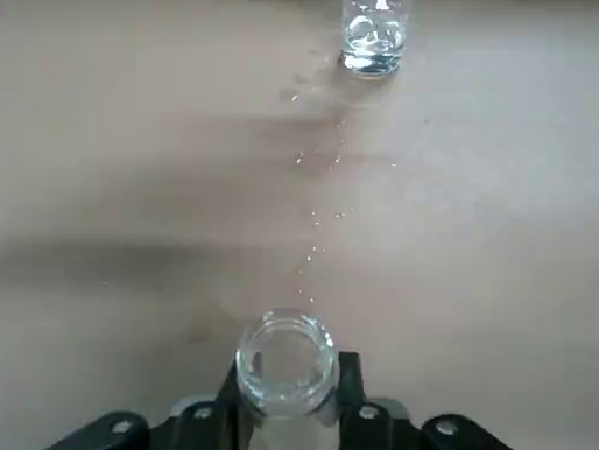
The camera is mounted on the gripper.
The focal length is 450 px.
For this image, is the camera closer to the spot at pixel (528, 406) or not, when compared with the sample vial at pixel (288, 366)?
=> No.
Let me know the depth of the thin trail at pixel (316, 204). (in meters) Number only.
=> 0.329
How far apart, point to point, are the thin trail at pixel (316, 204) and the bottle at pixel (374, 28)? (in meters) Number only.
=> 0.164
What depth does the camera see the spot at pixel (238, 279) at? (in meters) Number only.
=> 0.297
